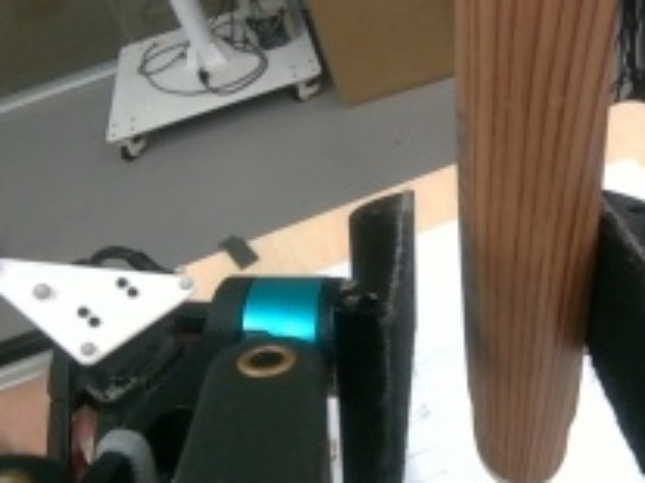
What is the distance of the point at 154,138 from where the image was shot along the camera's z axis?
2189 mm

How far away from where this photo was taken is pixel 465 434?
455mm

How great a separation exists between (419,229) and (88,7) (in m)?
2.203

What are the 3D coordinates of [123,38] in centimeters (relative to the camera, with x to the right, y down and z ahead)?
(-70.6, -73.6, 256.8)

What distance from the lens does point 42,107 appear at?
2.581 m

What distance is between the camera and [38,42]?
99.69 inches

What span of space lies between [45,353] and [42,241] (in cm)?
43.6

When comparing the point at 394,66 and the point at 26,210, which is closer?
the point at 394,66

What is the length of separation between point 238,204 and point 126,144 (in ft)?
1.653

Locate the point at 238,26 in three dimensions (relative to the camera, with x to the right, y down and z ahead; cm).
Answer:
(-27.3, -72.5, 233.0)

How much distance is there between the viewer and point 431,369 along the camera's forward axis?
1.644ft

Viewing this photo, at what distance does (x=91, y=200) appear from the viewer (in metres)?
2.032

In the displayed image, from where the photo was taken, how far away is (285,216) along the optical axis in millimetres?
1726

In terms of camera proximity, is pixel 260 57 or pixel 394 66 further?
pixel 260 57

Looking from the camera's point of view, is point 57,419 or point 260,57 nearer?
point 57,419

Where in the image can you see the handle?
(531, 163)

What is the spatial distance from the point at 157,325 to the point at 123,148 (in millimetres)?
1875

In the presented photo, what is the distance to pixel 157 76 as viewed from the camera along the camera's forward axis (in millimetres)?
2309
